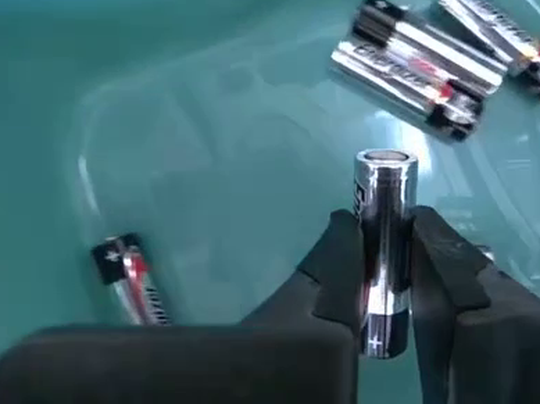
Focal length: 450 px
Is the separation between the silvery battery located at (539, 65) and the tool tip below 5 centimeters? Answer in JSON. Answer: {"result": false}
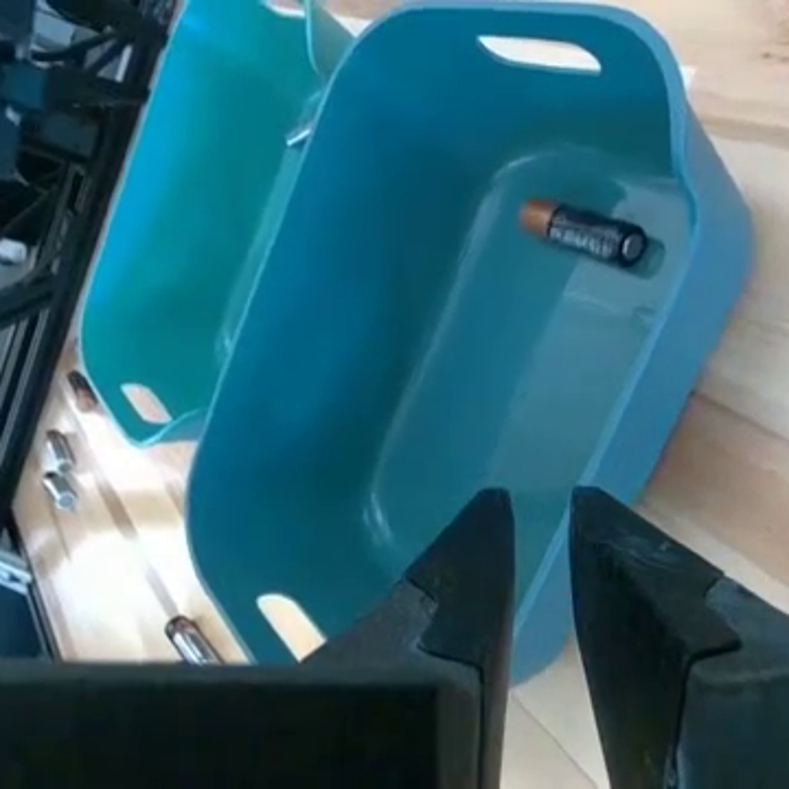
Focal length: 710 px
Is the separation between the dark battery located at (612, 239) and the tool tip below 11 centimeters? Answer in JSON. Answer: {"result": false}
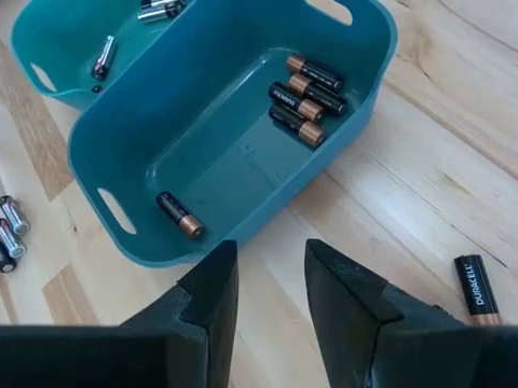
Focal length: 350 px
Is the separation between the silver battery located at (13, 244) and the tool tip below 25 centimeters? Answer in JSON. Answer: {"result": false}
